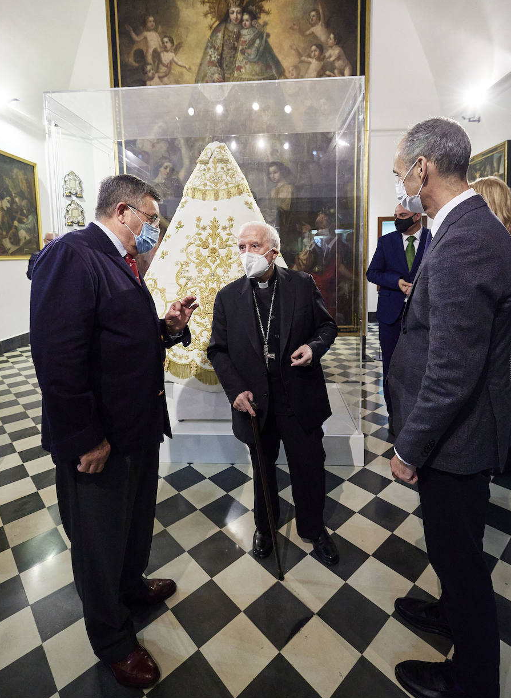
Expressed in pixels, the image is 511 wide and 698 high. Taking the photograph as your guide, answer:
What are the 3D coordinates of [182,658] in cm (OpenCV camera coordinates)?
(-31, 133, 169)

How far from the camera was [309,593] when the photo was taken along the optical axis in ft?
6.54

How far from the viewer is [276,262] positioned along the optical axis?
275 centimetres

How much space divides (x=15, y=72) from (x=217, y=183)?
633 centimetres

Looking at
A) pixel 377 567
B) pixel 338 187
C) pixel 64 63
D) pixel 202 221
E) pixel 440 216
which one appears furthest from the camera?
pixel 64 63

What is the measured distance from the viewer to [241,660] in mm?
1676

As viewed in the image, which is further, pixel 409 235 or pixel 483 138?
pixel 483 138

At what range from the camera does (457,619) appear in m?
1.33

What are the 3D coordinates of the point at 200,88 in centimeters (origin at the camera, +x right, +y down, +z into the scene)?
(-46, -222, 320)

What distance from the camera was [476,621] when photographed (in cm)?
130

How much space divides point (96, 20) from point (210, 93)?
4.78 m

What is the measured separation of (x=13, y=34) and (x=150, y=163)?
16.9ft

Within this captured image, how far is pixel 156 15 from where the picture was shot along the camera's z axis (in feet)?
19.0

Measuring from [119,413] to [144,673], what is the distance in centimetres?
106

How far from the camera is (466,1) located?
5549 millimetres

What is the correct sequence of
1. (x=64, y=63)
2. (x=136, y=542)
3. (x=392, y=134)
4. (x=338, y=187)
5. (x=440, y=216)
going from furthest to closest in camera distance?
(x=392, y=134)
(x=64, y=63)
(x=338, y=187)
(x=136, y=542)
(x=440, y=216)

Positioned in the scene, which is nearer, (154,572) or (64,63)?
(154,572)

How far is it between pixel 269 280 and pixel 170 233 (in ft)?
4.35

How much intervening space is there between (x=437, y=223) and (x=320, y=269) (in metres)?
2.48

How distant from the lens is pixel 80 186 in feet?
10.9

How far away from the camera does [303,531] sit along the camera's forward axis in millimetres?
2204

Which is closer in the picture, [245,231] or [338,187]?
[245,231]

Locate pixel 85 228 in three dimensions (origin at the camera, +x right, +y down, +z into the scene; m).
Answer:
(-0.67, -0.48, 1.51)
